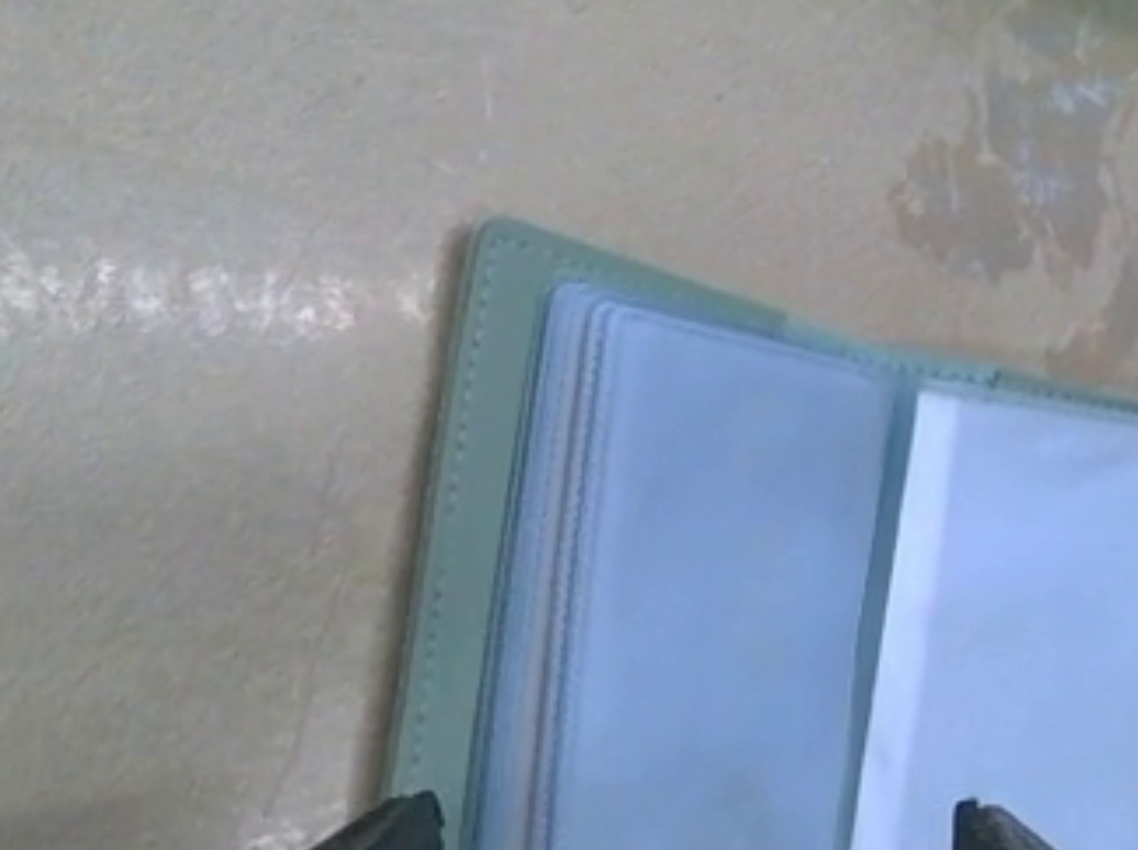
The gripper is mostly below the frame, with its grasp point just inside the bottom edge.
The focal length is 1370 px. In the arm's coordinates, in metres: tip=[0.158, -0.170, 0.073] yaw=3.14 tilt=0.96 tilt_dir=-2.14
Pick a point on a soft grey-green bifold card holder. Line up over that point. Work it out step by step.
Soft grey-green bifold card holder: at (772, 585)
Going straight down, the gripper lands at: (465, 747)
Error right in the image ≈ 0.051 m
Error up in the image ≈ 0.021 m
Image right, in the arm's axes = (cos(yaw), sin(yaw)) = (cos(3.14), sin(3.14)) = (-1.000, 0.002)
Image up, in the arm's axes = (-sin(yaw), cos(yaw)) = (-0.002, -1.000)
Move = error right × image right + error up × image up = 0.051 × (-1.000, 0.002) + 0.021 × (-0.002, -1.000) = (-0.051, -0.021) m
New position = tip + move = (0.158, -0.170) + (-0.051, -0.021) = (0.107, -0.191) m
Distance to move = √((-0.051)² + (-0.021)²) = 0.055 m
Lined up before moving (within 0.02 m)? 0.055 ≥ 0.02, so no
